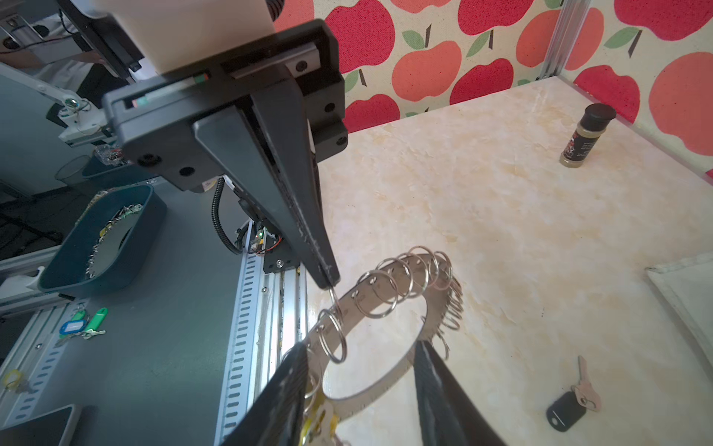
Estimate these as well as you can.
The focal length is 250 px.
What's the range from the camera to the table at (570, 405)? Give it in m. 0.292 m.
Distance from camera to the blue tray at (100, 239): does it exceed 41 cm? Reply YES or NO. YES.
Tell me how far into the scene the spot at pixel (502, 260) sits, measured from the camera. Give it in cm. 40.9 cm.
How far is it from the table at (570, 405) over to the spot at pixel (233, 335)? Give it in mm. 478 mm.
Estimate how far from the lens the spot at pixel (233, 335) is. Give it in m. 0.418 m.
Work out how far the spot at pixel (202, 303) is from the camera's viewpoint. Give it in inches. 18.2 in.
